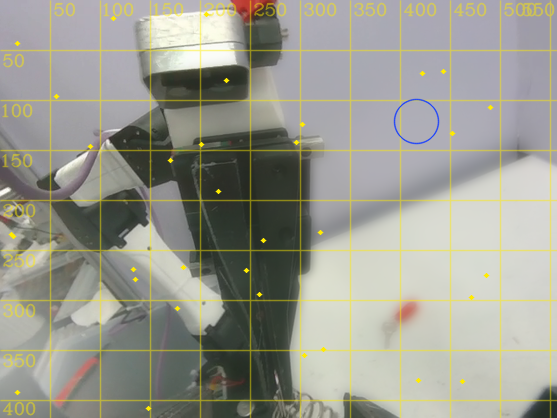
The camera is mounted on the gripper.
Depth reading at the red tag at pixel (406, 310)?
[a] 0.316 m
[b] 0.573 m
b
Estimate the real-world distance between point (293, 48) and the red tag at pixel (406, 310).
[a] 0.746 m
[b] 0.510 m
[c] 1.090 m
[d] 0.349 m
b
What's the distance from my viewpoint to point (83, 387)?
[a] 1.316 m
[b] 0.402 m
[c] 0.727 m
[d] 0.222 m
c
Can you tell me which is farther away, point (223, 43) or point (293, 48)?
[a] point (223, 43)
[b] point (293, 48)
b
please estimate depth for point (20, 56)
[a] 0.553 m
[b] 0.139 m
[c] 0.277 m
a
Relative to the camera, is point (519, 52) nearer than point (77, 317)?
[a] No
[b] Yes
b
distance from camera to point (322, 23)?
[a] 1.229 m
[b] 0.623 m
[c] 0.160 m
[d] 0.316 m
b
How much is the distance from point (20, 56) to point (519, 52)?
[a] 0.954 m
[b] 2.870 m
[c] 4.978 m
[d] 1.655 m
a
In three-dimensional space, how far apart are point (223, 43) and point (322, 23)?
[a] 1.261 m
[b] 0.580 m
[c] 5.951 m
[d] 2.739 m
b
